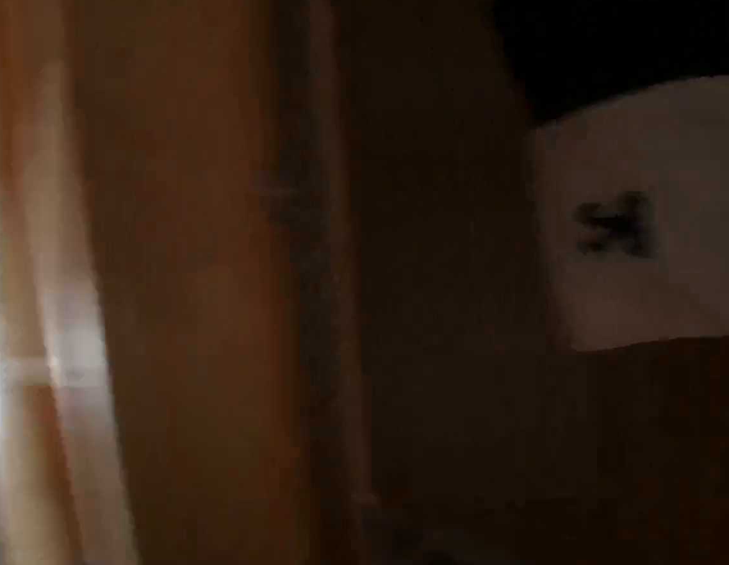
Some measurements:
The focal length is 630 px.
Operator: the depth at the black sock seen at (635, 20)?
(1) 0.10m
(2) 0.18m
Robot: (2) 0.18m
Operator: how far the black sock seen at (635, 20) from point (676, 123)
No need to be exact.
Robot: 0.04m.
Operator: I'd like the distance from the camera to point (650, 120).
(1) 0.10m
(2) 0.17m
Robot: (2) 0.17m
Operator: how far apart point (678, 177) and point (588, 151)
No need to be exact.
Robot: 0.03m.
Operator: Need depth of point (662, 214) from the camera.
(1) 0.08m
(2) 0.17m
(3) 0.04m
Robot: (2) 0.17m
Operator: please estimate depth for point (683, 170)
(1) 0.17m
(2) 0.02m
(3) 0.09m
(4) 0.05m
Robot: (1) 0.17m
